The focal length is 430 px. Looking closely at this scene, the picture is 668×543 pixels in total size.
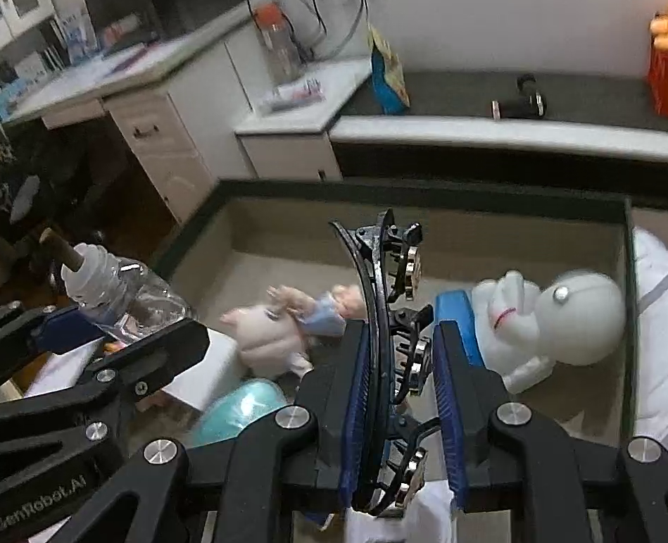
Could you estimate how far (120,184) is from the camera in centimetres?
222.0

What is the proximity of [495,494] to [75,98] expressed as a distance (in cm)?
145.9

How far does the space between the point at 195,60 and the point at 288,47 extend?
328 millimetres

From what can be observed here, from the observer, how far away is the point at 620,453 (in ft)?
0.199

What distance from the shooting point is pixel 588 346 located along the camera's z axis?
0.157m

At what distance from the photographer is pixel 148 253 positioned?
166.5cm

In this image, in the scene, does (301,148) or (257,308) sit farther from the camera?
(301,148)

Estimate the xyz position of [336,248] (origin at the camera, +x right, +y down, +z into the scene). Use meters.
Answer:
(0.001, -0.015, 0.300)

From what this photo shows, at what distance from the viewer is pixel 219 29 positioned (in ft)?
3.349

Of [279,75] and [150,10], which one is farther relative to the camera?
[279,75]

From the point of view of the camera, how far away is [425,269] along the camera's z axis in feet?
0.870

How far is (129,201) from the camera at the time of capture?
6.700 ft

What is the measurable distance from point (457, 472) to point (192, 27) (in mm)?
1223

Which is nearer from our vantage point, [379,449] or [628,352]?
[379,449]

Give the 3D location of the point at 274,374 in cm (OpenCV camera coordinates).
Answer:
(-3.2, 5.5, 22.8)

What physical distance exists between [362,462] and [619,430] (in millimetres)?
110

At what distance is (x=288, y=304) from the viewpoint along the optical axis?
0.225m

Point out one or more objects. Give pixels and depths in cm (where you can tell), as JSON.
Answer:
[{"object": "small doll", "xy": [288, 325], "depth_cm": 22.5}, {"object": "black hair clip", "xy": [386, 307]}, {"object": "white figurine", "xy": [547, 320], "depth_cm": 16.4}, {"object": "low cabinet", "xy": [547, 135], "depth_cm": 78.8}]
